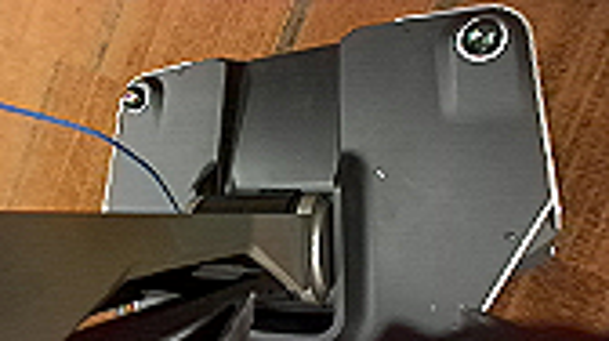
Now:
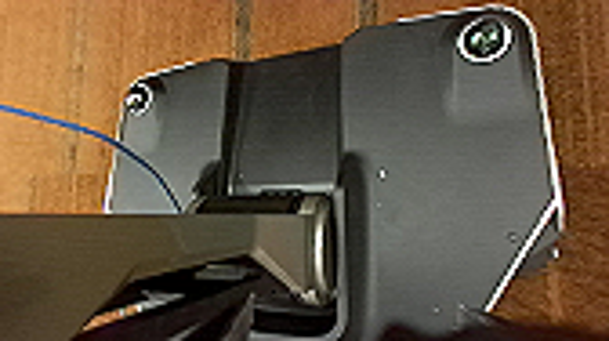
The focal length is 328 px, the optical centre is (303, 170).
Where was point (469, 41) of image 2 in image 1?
moved
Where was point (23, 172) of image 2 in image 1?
[56, 47]
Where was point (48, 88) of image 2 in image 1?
out of view
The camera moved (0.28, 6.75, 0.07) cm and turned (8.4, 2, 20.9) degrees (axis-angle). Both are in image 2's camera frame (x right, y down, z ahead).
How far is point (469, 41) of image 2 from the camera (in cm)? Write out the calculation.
Same point in image 1: it moved, so can't triangulate
Estimated depth ≈ 39.1 cm
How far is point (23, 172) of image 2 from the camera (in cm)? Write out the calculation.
Same point in image 1: (56, 47)
Lens distortion: small
Corrected for the turn = (56, 47) rotated by (-8.4, -2, -20.9) degrees = (24, 193)
Shift in y = 193 − 172 = 21 px
Pixels from centre = 193 − 170 = 23 px
Depth = (focal length × move down − pixels from centre × move ahead) / shift = (328 × 6.75 − 23 × 0.07) / 21 = (2214 − 1.61) / 21 = 2212.39 / 21 = 105.4 cm
